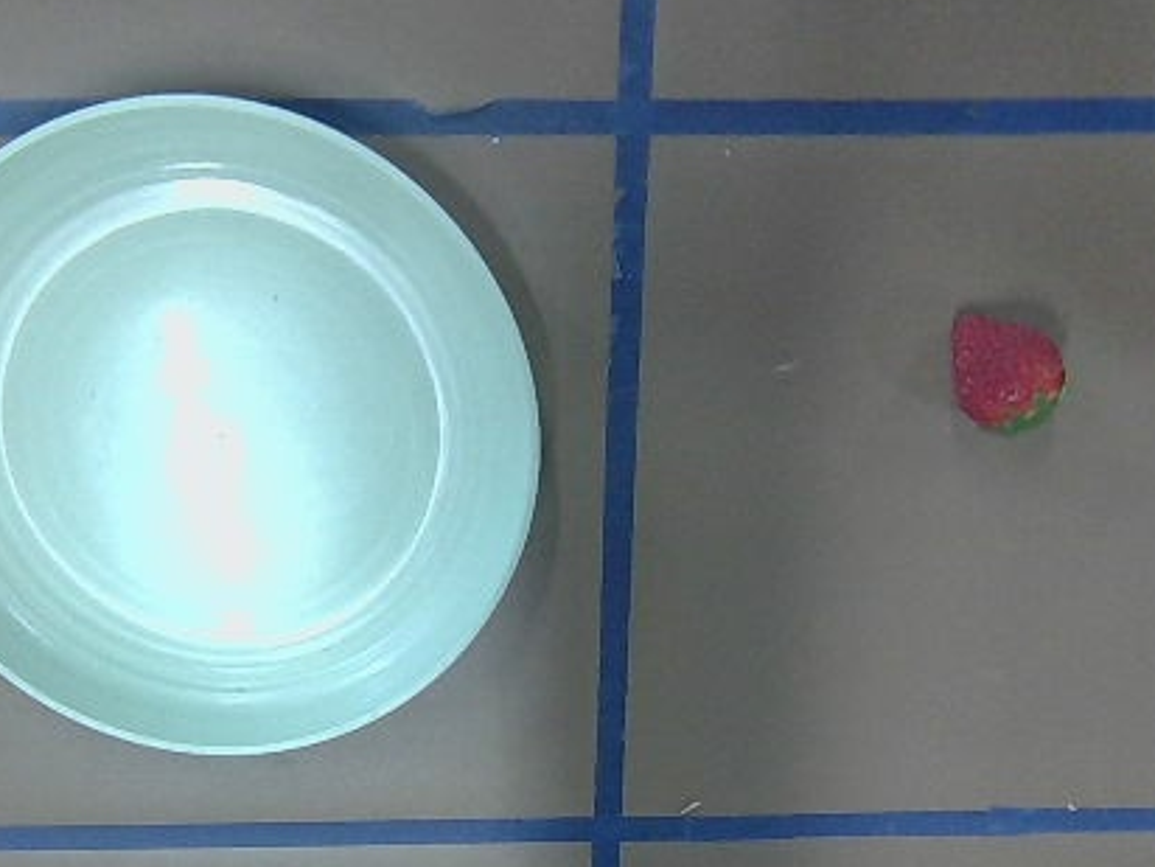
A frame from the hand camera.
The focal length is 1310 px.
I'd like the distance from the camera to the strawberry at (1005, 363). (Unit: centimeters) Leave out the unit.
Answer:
38.8
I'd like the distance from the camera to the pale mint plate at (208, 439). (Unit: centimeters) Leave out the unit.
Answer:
40.7
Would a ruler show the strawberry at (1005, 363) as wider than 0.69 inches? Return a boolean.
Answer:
True
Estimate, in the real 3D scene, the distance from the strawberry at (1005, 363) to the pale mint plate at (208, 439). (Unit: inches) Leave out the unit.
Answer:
9.5
